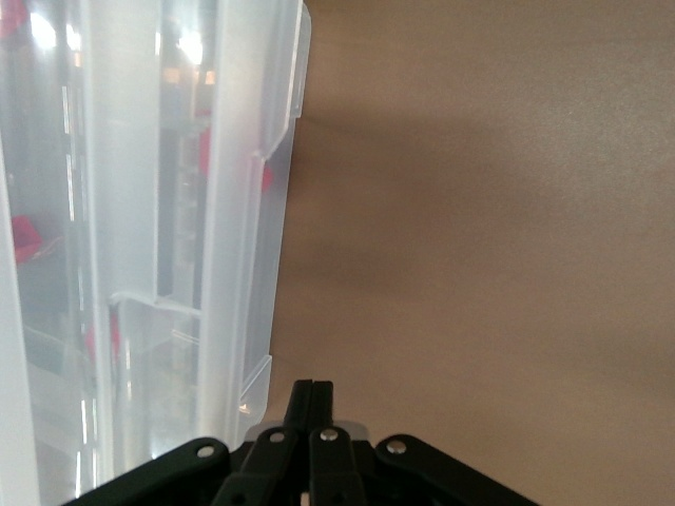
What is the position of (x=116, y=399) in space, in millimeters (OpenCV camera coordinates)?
(-161, 104, 291)

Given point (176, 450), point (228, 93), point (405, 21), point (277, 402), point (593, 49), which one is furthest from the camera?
point (277, 402)

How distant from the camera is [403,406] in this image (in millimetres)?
310

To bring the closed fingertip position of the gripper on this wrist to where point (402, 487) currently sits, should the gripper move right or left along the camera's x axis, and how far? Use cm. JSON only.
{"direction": "right", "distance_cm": 2.7}

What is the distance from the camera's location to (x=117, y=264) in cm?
28.5

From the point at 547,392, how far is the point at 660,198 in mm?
139

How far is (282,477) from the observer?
3.85 inches

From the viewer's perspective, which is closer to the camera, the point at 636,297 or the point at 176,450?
the point at 176,450

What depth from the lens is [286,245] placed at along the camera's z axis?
0.991 ft

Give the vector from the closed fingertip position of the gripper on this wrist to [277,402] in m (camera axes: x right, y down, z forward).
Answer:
(-0.042, 0.065, 0.179)

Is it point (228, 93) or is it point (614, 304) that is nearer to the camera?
point (228, 93)

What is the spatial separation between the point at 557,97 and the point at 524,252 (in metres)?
0.091

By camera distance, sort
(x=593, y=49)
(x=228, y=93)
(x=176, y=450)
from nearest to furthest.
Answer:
(x=176, y=450) < (x=228, y=93) < (x=593, y=49)

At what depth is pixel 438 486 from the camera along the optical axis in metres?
0.093

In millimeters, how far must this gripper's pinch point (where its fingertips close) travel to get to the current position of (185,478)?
70

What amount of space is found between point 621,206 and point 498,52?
0.369 feet

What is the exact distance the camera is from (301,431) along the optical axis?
0.125 m

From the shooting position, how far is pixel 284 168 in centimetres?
27.9

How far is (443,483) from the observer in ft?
0.308

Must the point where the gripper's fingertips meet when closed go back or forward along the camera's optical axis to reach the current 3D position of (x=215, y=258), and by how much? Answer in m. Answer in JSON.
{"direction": "forward", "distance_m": 0.047}

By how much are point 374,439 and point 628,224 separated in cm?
23.4

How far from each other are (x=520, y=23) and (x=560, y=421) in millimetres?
252

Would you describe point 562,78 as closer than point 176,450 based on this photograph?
No

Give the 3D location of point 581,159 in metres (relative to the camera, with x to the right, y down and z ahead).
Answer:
(0.138, -0.054, 0.231)

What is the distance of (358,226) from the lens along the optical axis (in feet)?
0.926

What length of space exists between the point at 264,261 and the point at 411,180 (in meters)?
0.116

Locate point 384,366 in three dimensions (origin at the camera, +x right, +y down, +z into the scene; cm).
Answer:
(3.3, 8.4, 30.5)
